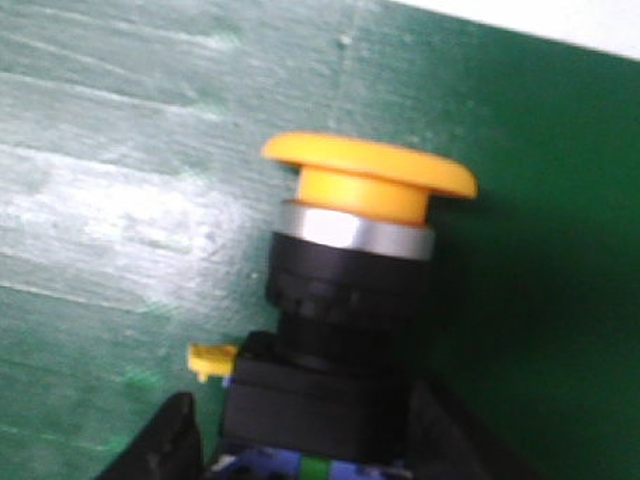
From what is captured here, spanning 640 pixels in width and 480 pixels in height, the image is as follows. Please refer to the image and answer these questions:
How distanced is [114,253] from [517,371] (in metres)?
0.084

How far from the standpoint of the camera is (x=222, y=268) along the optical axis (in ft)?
0.457

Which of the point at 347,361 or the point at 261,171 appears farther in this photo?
the point at 261,171

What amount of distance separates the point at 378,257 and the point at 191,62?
6.1 centimetres

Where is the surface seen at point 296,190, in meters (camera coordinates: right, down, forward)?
(-0.005, -0.010, 0.139)

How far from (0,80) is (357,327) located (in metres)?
0.089

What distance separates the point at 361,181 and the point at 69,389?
7.6 cm

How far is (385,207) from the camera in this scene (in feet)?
0.361

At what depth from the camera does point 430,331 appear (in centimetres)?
13.9

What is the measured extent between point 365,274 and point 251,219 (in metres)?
0.039

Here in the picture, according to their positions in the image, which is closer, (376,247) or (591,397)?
(376,247)

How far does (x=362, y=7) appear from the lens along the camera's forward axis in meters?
0.140

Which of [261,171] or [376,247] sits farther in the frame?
[261,171]

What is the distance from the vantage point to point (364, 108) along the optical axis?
139mm

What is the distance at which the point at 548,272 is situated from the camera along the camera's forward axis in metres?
0.139

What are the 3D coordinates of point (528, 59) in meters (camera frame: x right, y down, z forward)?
(0.041, -0.035, 0.139)

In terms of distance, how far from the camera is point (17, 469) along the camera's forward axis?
5.49 inches

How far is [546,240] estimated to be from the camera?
13.9 centimetres

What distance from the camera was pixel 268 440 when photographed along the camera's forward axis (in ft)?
0.347

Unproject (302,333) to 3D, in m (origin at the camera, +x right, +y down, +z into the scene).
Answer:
(-0.003, 0.015, 0.111)
